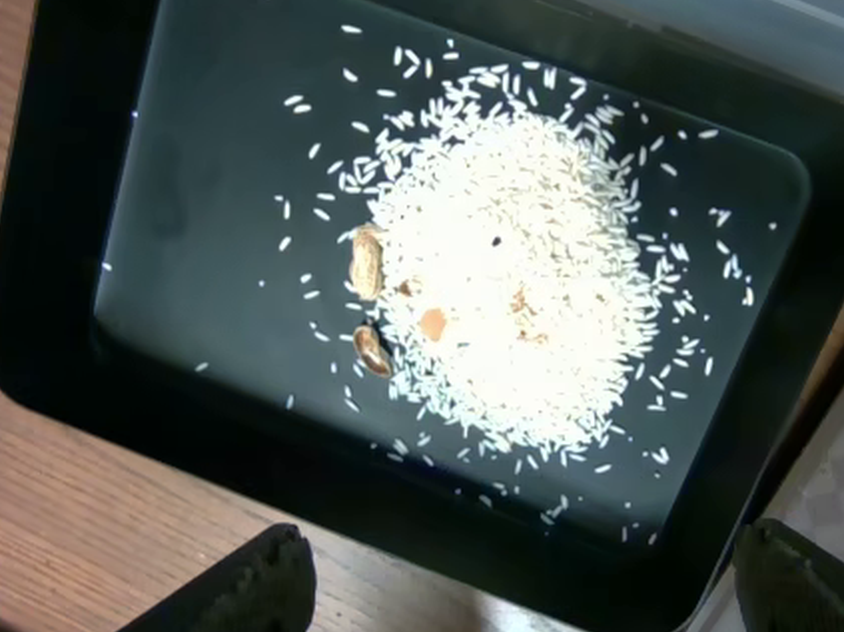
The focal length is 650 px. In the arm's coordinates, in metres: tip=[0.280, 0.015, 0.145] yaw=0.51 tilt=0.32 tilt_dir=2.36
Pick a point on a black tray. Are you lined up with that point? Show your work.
Black tray: pixel (94, 345)
Going straight down, the gripper lands at: (551, 356)
Gap right in the picture: about -0.191 m
Gap up in the picture: about -0.001 m
Picture right, in the arm's axes = (cos(yaw), sin(yaw)) = (cos(0.51), sin(0.51)) = (0.873, 0.488)
Picture up, in the arm's axes = (-sin(yaw), cos(yaw)) = (-0.488, 0.873)
Move = gap right * picture right + gap up * picture up = -0.191 * (0.873, 0.488) + (-0.001) * (-0.488, 0.873) = (-0.166, -0.094) m
Goal = tip + move = (0.280, 0.015) + (-0.166, -0.094) = (0.114, -0.079) m
Distance to move = sqrt((-0.166)^2 + (-0.094)^2) = 0.191 m
Lined up (within 0.02 m)? 0.191 >= 0.02, so no
